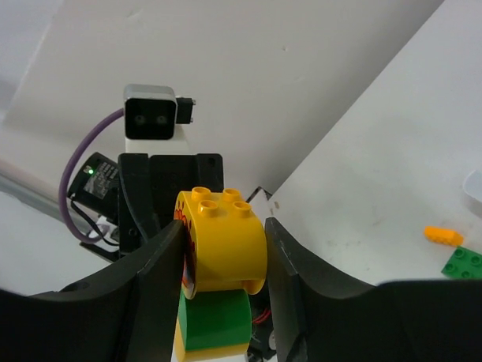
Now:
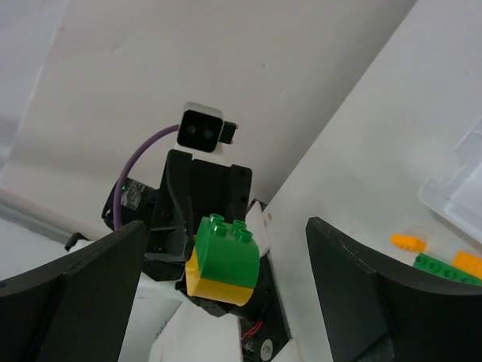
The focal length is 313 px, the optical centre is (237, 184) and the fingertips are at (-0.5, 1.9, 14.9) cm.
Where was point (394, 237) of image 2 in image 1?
[427, 230]
